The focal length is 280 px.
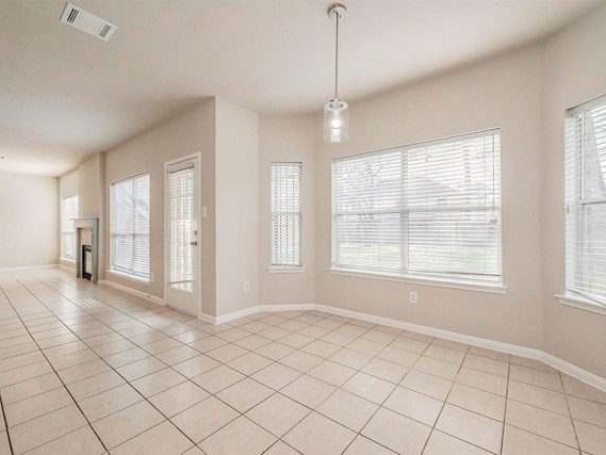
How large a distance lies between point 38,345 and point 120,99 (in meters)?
2.92

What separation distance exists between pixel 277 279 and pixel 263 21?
297 centimetres

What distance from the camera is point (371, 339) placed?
2980 millimetres

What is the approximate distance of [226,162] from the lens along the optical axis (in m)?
3.55

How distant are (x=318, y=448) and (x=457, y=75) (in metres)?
3.45

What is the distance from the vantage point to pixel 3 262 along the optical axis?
7.41m

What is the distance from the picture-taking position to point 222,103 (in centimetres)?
349

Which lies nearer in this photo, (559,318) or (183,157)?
(559,318)

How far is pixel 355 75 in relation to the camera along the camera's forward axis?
2.96 meters

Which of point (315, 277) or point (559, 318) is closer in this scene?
point (559, 318)

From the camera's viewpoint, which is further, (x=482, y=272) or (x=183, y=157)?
(x=183, y=157)

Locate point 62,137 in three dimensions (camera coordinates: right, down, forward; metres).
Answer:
(-4.27, -1.58, 4.80)

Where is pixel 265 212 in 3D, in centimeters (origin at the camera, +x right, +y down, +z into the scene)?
(-54, -22, 399)

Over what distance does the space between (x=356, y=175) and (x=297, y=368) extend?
2424 millimetres

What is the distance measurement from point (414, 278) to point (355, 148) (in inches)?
69.8

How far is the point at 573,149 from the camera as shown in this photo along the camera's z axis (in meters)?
2.33

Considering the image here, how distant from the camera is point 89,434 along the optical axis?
1.58m

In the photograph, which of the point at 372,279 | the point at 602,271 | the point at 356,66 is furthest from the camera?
the point at 372,279

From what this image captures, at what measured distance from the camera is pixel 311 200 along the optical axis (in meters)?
4.01

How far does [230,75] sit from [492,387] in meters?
3.68

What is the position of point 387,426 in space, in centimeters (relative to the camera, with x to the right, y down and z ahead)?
(51, 121, 169)

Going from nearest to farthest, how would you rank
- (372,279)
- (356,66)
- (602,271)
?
(602,271), (356,66), (372,279)

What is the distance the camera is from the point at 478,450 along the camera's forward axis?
1519 millimetres
